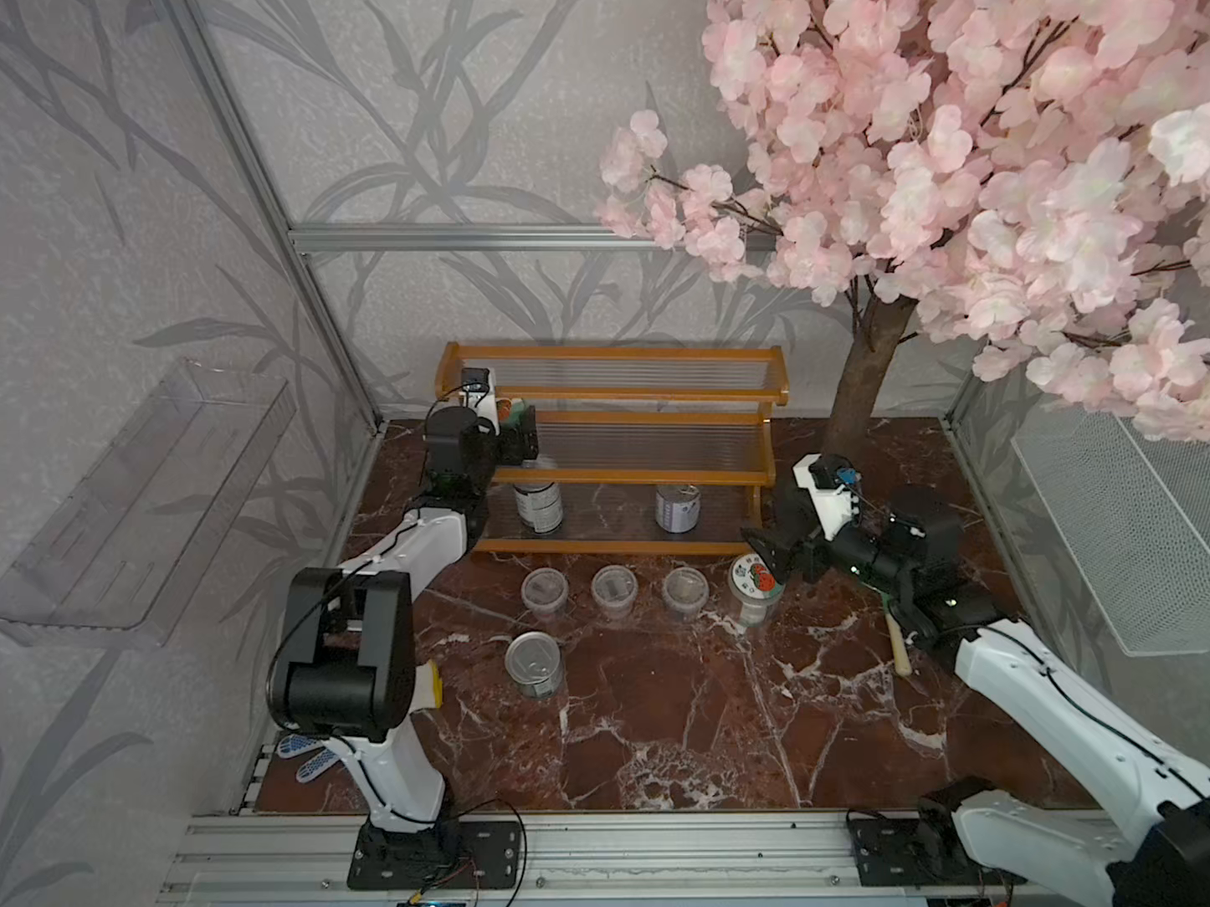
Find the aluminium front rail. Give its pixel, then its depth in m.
(224, 882), 0.733 m
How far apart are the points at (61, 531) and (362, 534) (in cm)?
46.5
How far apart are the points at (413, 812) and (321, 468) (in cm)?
69.6
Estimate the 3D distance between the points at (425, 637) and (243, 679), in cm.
25.5
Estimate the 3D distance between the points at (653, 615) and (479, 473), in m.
0.364
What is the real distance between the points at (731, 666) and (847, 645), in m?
0.180
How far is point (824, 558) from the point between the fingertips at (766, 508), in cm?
10.6
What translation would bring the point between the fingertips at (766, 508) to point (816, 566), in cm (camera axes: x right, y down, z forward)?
4.0, 6.1, -8.0
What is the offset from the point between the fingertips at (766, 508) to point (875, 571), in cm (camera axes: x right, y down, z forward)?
9.2, 6.0, -12.0
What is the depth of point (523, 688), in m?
0.846
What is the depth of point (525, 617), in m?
0.952
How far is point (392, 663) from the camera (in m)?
0.491
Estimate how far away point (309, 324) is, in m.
1.057
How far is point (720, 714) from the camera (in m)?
0.865
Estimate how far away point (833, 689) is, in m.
0.889
